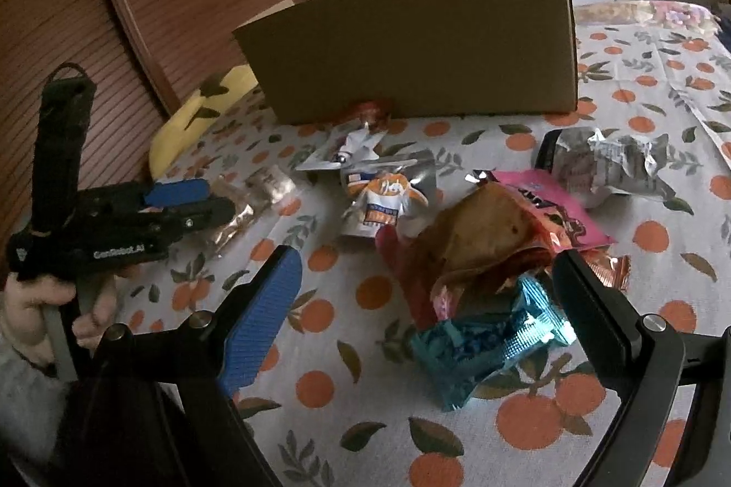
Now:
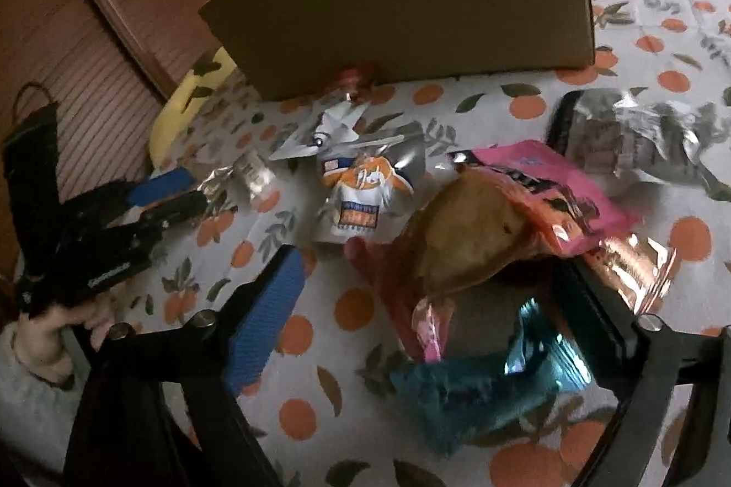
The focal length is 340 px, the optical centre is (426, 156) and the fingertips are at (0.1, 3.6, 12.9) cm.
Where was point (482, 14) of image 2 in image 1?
[489, 65]
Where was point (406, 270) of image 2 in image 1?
[428, 257]
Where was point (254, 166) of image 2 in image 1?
[276, 177]
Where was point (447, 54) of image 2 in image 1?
[454, 97]
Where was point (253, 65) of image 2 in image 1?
[275, 92]
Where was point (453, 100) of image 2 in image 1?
[459, 134]
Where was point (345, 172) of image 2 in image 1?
[369, 182]
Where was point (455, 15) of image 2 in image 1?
[467, 64]
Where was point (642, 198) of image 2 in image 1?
[613, 207]
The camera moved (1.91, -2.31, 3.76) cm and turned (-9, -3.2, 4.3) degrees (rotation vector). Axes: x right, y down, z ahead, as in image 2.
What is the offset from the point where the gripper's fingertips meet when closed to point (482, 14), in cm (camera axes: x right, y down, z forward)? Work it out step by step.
Match in image 1: (489, 65)
Lens distortion: too large to triangulate
Estimated depth ~ 18.2 cm
Right of the camera ~ 3.2 cm
Down from the camera ~ -8.2 cm
Offset = (right, down, depth) - fingertips = (3.2, -8.2, 18.2) - (0.1, 3.6, 12.9) = (3.1, -11.8, 5.3) cm
Between the fingers? no
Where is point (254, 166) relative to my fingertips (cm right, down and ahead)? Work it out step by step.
Match in image 1: (276, 177)
Lens distortion: too large to triangulate
Estimated depth ~ 22.0 cm
Right of the camera ~ -12.2 cm
Down from the camera ~ 0.7 cm
Offset = (right, down, depth) - fingertips = (-12.2, 0.7, 22.0) - (0.1, 3.6, 12.9) = (-12.3, -2.9, 9.1) cm
Between the fingers? no
